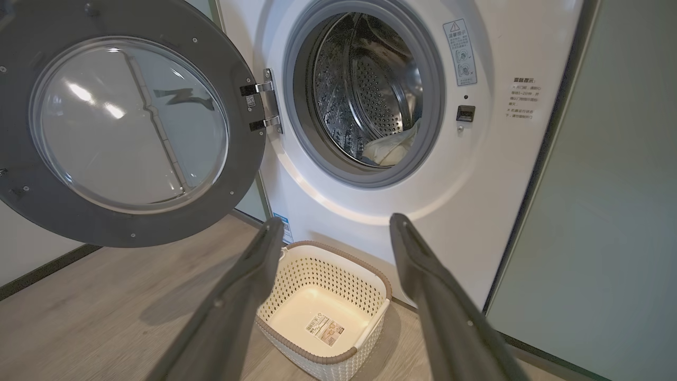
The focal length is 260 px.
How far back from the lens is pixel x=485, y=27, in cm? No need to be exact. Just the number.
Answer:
29
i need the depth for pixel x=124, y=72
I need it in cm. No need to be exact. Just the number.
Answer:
41
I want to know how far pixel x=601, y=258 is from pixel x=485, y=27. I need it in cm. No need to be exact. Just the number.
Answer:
33
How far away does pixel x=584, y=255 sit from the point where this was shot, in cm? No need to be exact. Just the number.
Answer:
34
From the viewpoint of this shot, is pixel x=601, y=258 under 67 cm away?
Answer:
yes
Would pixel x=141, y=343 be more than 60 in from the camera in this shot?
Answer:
no
